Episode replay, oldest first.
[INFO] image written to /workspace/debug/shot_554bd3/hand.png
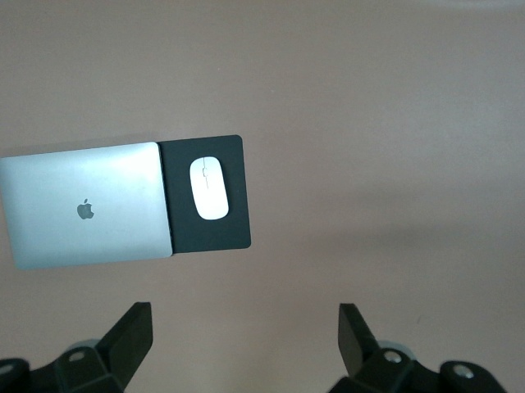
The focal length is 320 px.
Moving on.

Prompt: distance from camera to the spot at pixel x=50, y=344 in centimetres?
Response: 61.9 cm

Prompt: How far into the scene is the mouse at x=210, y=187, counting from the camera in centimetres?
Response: 56.7 cm

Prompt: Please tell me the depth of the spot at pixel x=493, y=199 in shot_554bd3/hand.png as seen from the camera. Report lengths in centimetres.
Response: 57.5 cm

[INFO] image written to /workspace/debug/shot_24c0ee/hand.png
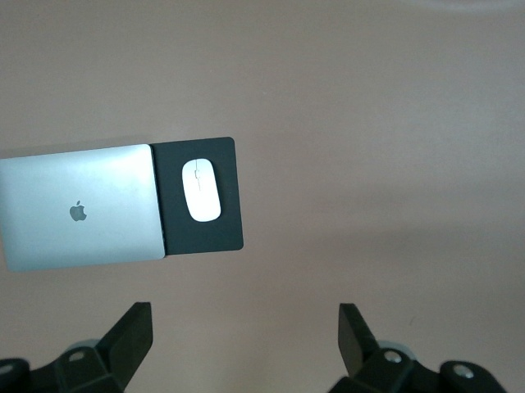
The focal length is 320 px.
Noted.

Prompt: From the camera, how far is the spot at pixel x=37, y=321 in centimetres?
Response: 61.4 cm

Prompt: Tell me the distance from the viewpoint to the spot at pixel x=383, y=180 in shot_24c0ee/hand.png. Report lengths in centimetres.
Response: 57.6 cm

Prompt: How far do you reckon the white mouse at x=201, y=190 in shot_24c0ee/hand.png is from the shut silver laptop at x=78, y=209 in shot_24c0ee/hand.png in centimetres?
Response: 23.1 cm

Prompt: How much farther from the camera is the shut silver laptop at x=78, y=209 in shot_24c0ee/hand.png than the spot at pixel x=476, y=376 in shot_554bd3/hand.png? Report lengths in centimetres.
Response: 48.5 cm

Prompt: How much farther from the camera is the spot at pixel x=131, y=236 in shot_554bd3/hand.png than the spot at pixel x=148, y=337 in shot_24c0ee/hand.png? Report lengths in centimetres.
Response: 43.3 cm

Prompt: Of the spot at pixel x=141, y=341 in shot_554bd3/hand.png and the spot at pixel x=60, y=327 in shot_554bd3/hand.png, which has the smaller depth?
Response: The spot at pixel x=141, y=341 in shot_554bd3/hand.png

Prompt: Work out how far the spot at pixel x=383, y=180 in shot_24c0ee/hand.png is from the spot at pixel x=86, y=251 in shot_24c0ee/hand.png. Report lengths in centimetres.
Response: 56.3 cm

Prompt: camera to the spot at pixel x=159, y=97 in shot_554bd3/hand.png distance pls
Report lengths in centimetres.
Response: 56.7 cm

